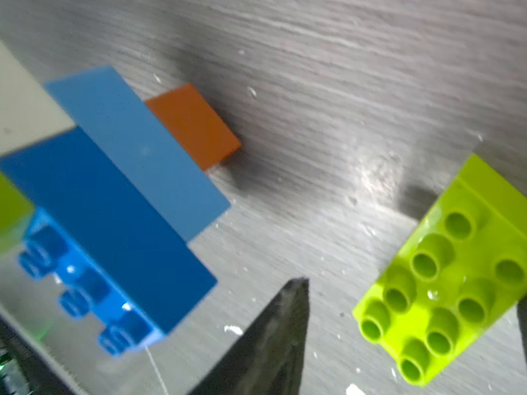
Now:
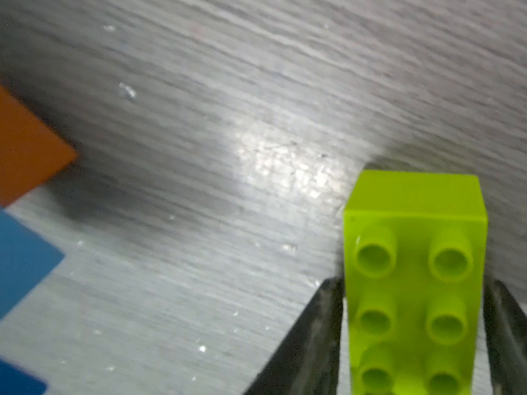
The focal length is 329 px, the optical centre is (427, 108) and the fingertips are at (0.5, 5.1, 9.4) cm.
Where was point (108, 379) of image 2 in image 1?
[253, 308]
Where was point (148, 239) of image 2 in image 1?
[276, 201]
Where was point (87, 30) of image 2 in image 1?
[231, 55]
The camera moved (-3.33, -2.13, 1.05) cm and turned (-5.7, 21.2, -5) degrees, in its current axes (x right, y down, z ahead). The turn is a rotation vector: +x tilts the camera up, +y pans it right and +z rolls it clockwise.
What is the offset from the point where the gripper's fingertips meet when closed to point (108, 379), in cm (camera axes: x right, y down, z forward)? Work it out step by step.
In image 1: (253, 308)
Lens distortion: small
Corrected for the turn = (253, 308) rotated by (5.7, -21.2, 5) degrees = (45, 299)
Disparity in y = 299 − 379 = -80 px
Pixels from centre = 299 − 108 = 191 px
Depth = (focal length × move down − pixels from centre × move ahead) / disparity = (329 × (-2.13) − 191 × 1.05) / (-80) = (-700.77 − 200.55) / (-80) = -901.32 / (-80) = 11.3 cm
Right of the camera ≈ -11.0 cm
Down from the camera ≈ 8.7 cm
From the fingertips = (right, down, depth) − fingertips = (-11.0, 8.7, 11.3) − (0.5, 5.1, 9.4) = (-11.5, 3.6, 1.9) cm
If I closed now, would that point be between the fingertips? no
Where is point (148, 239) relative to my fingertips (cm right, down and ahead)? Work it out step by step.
In image 1: (276, 201)
Lens distortion: small
Corrected for the turn = (276, 201) rotated by (5.7, -21.2, 5) degrees = (86, 165)
Disparity in y = 165 − 239 = -74 px
Pixels from centre = 165 − 108 = 57 px
Depth = (focal length × move down − pixels from centre × move ahead) / disparity = (329 × (-2.13) − 57 × 1.05) / (-74) = (-700.77 − 59.85) / (-74) = -760.62 / (-74) = 10.3 cm
Right of the camera ≈ -8.8 cm
Down from the camera ≈ 3.8 cm
From the fingertips = (right, down, depth) − fingertips = (-8.8, 3.8, 10.3) − (0.5, 5.1, 9.4) = (-9.3, -1.3, 0.9) cm
If I closed now, would that point be between the fingertips? no
